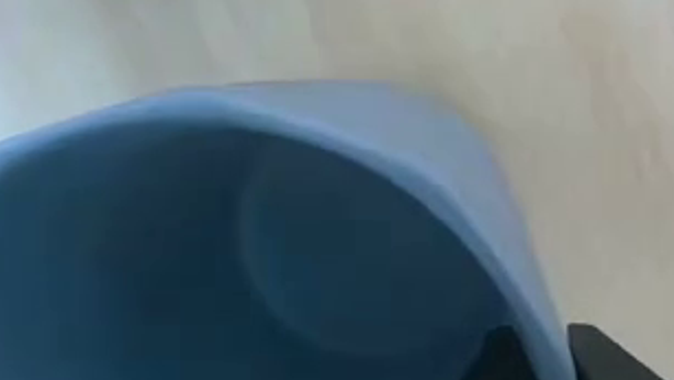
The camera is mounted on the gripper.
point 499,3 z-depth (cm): 16.4
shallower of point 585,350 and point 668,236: point 585,350
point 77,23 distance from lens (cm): 20.0
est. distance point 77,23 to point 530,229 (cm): 12.7
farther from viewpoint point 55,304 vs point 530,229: point 530,229
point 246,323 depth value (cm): 16.3
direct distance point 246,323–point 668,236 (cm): 10.1
